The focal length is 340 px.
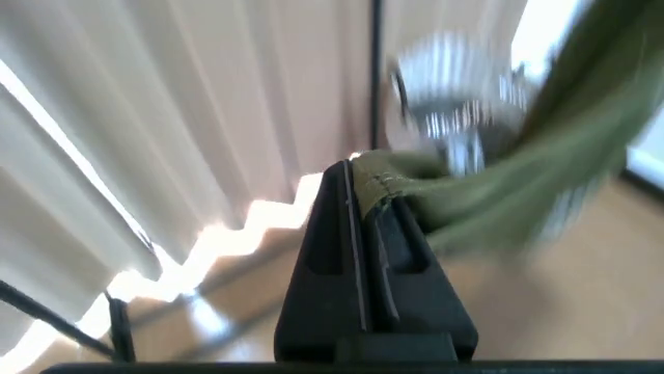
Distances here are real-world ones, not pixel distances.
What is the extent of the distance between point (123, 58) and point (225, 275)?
62.6 cm

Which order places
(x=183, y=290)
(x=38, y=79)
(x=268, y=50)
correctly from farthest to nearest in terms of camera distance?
(x=183, y=290) > (x=268, y=50) > (x=38, y=79)

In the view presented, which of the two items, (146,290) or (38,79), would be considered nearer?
(38,79)

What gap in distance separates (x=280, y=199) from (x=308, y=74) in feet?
1.296

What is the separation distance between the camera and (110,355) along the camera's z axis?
2.622 ft

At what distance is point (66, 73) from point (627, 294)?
1.411m

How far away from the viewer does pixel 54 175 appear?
0.660 metres

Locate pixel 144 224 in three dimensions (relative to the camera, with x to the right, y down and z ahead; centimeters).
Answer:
(-45.4, 10.1, 84.0)

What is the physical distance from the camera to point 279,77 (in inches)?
31.86

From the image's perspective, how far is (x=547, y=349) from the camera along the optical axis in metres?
0.840

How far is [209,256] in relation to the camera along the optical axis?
3.377 feet

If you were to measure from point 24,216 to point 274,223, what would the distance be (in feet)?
1.973

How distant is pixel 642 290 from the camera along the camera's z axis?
95.1 cm

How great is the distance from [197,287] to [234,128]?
0.476 metres

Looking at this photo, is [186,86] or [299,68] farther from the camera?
[299,68]

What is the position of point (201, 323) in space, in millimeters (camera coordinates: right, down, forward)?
(-340, 374, 910)

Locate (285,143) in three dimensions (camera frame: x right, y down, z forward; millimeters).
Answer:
(-117, -110, 936)

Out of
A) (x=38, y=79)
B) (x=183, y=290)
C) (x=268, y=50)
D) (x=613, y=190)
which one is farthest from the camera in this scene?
(x=613, y=190)

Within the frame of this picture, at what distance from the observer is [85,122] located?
2.075 feet

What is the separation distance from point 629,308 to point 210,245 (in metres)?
1.184

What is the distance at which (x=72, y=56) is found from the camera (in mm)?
573

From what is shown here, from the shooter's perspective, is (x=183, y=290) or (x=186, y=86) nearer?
(x=186, y=86)

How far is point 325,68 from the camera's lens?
0.856m
